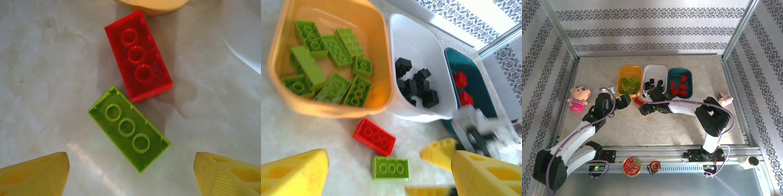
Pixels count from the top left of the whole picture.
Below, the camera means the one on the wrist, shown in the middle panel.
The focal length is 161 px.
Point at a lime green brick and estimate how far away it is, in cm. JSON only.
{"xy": [390, 168], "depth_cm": 25.3}
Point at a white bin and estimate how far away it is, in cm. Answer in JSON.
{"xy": [424, 45], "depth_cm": 43.1}
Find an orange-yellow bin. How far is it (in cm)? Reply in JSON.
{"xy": [379, 61], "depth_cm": 29.7}
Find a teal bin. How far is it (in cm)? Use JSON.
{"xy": [477, 81], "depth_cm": 48.3}
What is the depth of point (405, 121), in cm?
32.7
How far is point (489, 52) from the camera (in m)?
0.785
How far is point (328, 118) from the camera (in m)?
0.245
